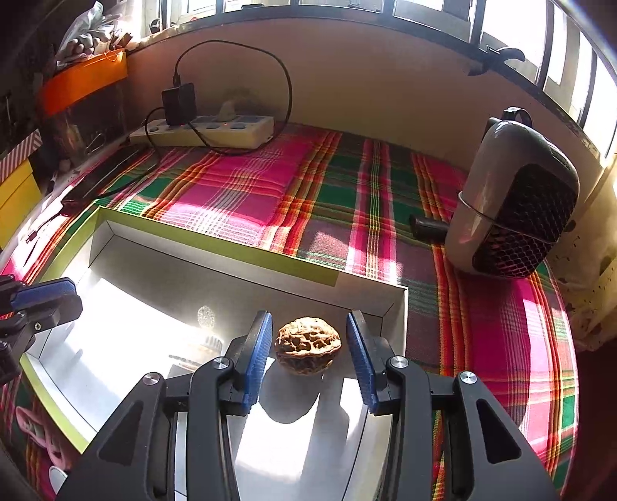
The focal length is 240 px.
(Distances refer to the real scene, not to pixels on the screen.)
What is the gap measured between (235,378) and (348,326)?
0.061 metres

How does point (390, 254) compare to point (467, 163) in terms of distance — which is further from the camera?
point (467, 163)

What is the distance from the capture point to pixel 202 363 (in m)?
0.115

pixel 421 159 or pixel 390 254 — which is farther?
pixel 421 159

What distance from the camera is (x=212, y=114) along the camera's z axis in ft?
1.193

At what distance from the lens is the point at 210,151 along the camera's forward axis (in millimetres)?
278

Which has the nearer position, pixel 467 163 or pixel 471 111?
pixel 471 111

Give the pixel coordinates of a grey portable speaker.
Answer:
(517, 200)

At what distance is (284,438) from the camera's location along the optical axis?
0.311 ft

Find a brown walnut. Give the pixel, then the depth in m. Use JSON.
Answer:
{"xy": [307, 345], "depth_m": 0.102}

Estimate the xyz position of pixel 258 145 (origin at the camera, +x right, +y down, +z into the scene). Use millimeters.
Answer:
(-64, -151, 287)

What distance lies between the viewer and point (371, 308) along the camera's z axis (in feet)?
0.447

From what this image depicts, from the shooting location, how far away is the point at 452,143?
302 mm

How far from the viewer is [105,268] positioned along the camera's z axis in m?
0.145

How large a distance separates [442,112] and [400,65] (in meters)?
0.098

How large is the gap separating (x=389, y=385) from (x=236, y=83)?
450 mm

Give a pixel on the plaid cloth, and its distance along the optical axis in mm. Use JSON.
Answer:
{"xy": [270, 185], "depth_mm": 229}

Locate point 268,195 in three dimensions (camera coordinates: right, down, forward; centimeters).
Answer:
(-3.6, -6.0, 21.8)

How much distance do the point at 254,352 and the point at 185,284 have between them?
3.48 inches

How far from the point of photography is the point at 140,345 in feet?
0.377
